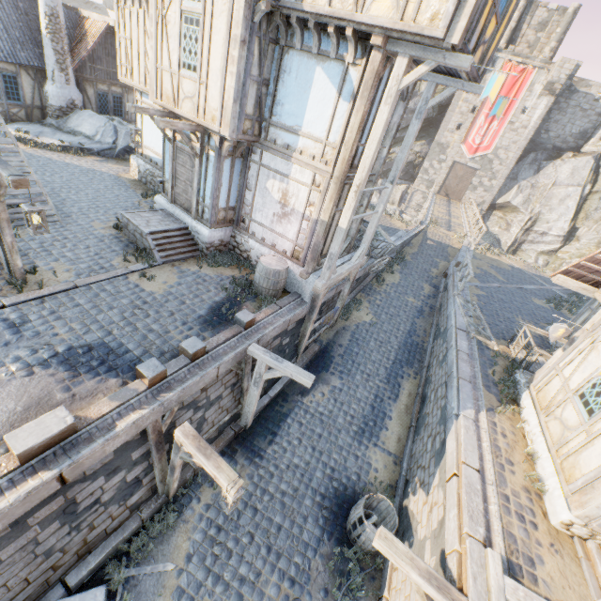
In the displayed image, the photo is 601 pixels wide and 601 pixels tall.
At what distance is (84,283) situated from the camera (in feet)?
25.8

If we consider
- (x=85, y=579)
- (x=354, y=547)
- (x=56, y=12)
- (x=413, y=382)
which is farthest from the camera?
(x=56, y=12)

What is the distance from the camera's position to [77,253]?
29.2 ft

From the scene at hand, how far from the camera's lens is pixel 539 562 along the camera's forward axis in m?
5.28

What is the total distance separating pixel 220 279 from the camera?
977 cm

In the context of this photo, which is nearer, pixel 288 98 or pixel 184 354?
pixel 184 354

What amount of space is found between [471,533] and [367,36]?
10.1 m

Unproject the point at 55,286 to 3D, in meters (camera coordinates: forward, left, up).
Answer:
(7.47, 6.08, 0.34)

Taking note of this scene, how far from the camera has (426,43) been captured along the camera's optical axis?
584 centimetres

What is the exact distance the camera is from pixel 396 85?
6.57 meters

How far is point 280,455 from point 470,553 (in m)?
5.27

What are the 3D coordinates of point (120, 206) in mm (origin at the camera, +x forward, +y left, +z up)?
(12117, 7251, 3806)

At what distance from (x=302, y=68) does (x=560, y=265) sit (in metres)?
35.3

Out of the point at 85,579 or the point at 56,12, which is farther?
the point at 56,12

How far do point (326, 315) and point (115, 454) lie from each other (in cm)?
796

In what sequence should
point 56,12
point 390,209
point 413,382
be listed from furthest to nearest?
point 390,209 → point 56,12 → point 413,382

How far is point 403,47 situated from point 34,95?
67.6 ft

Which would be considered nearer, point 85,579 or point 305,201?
point 85,579

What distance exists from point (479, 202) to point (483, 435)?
36.8 metres

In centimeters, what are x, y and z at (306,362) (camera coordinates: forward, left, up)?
(1166, -24, -242)

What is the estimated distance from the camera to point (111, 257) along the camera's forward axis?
9.15m

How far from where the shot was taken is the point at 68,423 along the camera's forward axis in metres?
4.70

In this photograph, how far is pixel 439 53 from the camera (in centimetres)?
600
